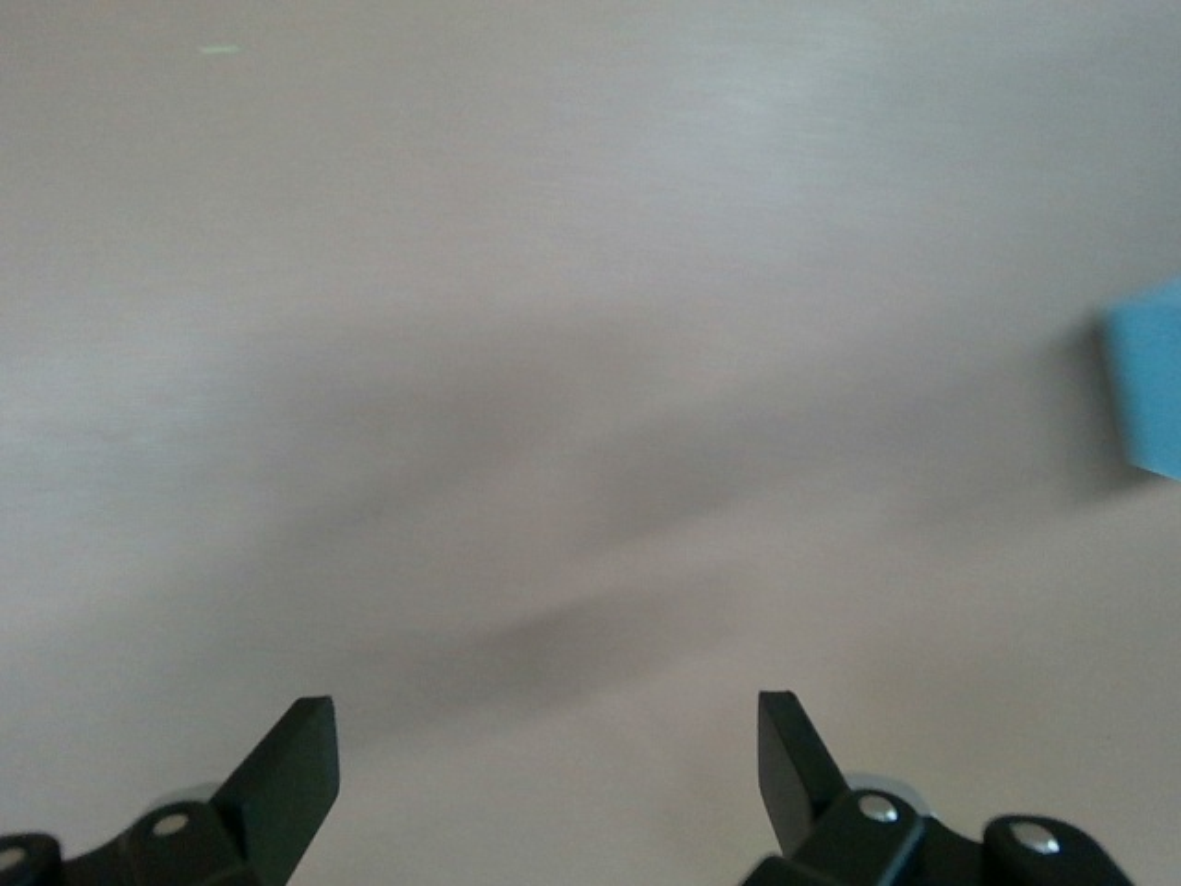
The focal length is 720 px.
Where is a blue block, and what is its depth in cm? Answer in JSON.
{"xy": [1141, 331], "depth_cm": 21.0}
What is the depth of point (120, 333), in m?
0.217
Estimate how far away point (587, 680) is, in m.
0.252
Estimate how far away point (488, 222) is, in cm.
21.4
